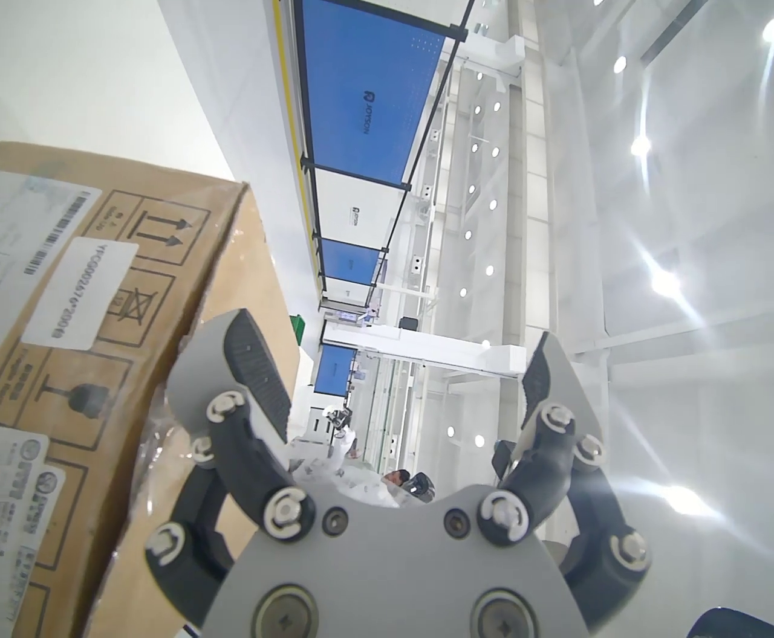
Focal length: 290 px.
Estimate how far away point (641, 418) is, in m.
3.505
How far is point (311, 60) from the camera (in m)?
1.992
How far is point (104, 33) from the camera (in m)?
0.183
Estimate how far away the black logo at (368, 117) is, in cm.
220.3
